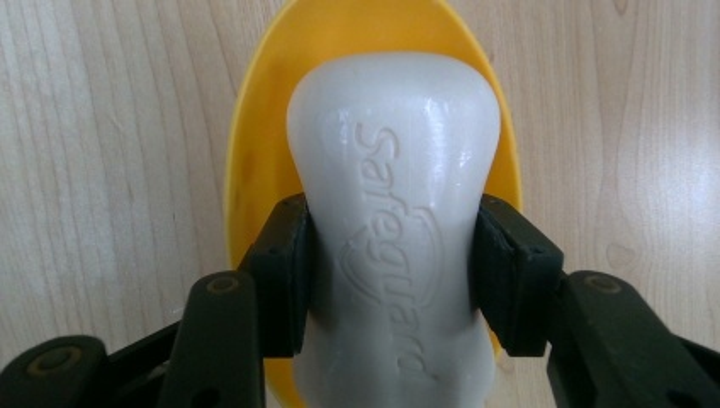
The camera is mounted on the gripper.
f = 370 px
How distant is the white soap bar at pixel (394,194) from point (129,89)? Roughly is fine. Answer: 116 mm
Give the range difference of point (649,201) relative to point (129,89). Roughly is fine. Answer: 36 mm
Quick one: depth of point (170,80)? Roughly is fine. Answer: 133 mm
